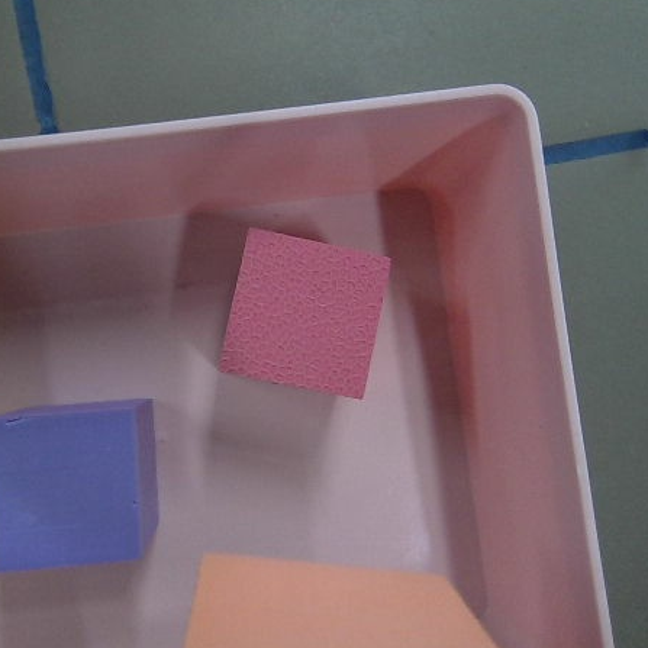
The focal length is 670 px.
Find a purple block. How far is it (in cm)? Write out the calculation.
Pixel: (70, 493)
Opposite edges: (63, 406), (74, 564)
Apparent size = sqrt((74 - 63)^2 + (564 - 406)^2) = 158 px
Physical size ≈ 6.2 cm
Distance from the camera = focal length * physical size / apparent size = 670 * 6.2 / 158 = 26.3 cm
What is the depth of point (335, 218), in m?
0.343
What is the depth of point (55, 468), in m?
0.267
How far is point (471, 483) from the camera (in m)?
0.339
